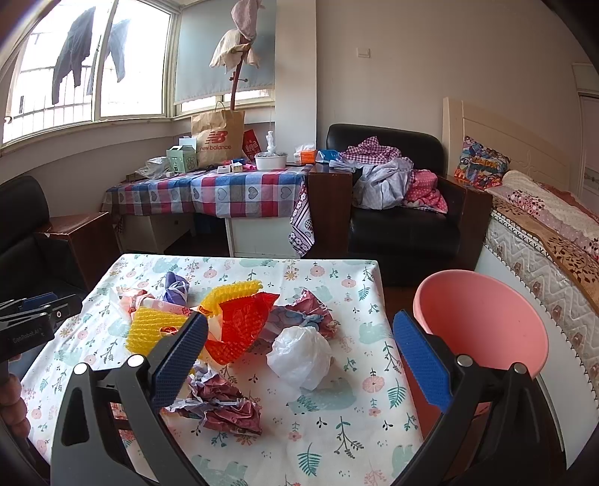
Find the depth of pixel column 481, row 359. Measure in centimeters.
27.6
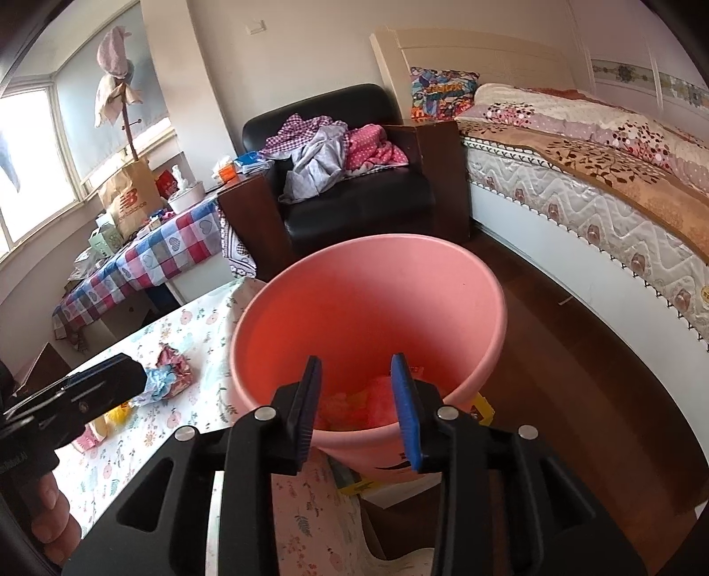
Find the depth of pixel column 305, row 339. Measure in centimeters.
29.6
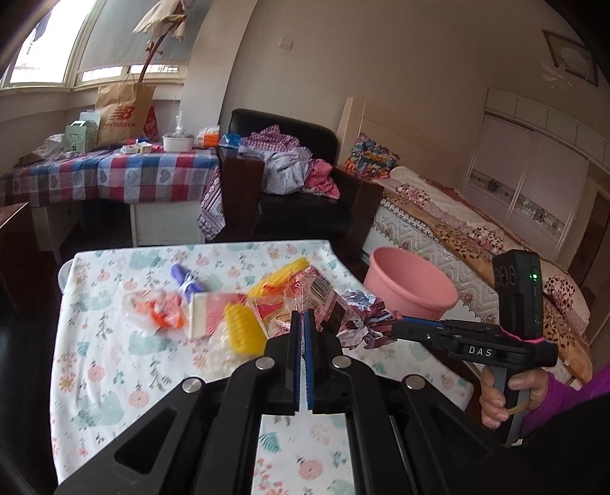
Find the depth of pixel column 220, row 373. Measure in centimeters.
22.4
